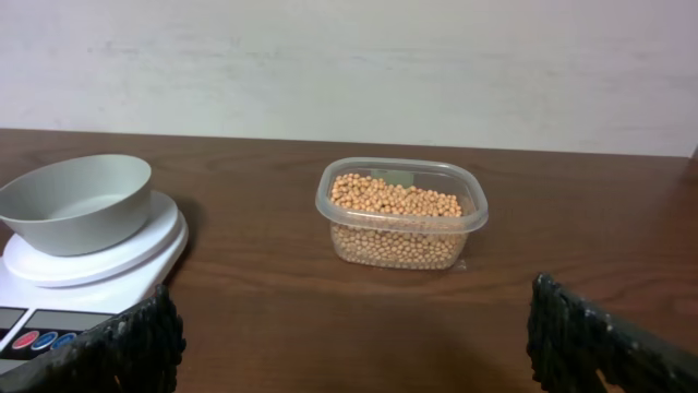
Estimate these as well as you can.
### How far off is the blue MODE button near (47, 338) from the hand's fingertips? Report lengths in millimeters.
Looks like 281 mm.

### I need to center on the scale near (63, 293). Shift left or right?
Should be left.

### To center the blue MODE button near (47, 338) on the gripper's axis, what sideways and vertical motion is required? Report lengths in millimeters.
Move 220 mm left and 132 mm down.

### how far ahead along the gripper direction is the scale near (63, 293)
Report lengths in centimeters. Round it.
About 16 cm.

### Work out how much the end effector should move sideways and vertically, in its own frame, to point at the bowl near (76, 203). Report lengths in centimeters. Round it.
The gripper should go 28 cm left and 9 cm down.

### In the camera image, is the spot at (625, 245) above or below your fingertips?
In the camera image, the spot at (625, 245) is above the fingertips.

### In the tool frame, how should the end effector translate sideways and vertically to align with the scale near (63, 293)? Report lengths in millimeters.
Go 233 mm left and 123 mm down.

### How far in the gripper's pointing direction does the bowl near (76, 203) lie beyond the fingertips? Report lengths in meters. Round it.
About 0.25 m, forward only.

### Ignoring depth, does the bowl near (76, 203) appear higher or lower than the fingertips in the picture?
In the picture, the bowl near (76, 203) appears higher than the fingertips.

